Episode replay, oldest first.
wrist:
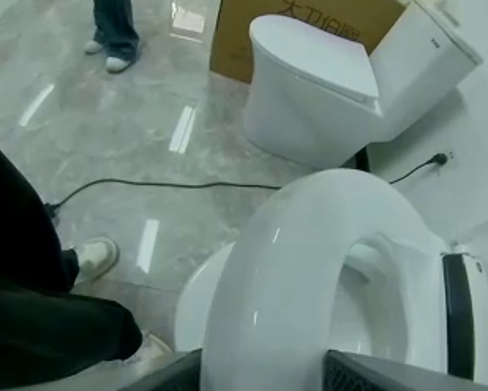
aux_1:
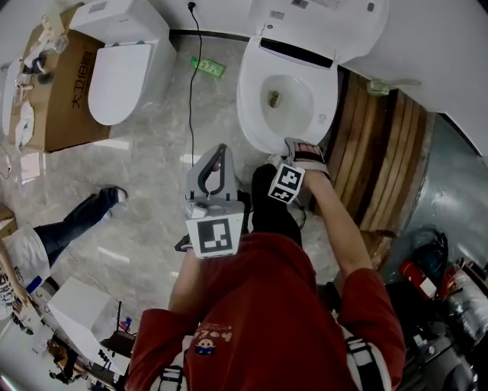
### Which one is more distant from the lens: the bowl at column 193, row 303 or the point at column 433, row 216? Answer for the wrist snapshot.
the point at column 433, row 216

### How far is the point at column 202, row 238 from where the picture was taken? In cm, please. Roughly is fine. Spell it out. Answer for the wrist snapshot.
seventy-six centimetres

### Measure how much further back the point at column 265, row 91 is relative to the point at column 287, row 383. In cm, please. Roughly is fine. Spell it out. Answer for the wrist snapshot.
sixty-eight centimetres

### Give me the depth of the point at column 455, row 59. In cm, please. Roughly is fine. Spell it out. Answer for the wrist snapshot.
forty-six centimetres

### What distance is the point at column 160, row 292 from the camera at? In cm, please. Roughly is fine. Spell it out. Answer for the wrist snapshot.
sixty-five centimetres

